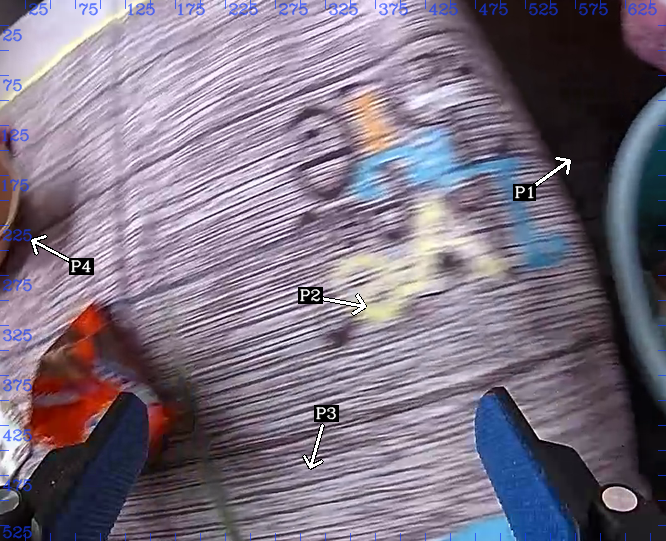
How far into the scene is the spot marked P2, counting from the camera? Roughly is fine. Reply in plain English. The spot marked P2 has a depth from the camera of 21cm.
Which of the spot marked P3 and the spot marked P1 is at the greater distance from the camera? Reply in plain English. For the spot marked P3 versus the spot marked P1, the deeper object is the spot marked P1.
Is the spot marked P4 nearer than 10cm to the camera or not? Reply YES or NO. NO
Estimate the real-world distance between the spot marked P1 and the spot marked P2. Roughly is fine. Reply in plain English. The distance of the spot marked P1 from the spot marked P2 is about 68cm.
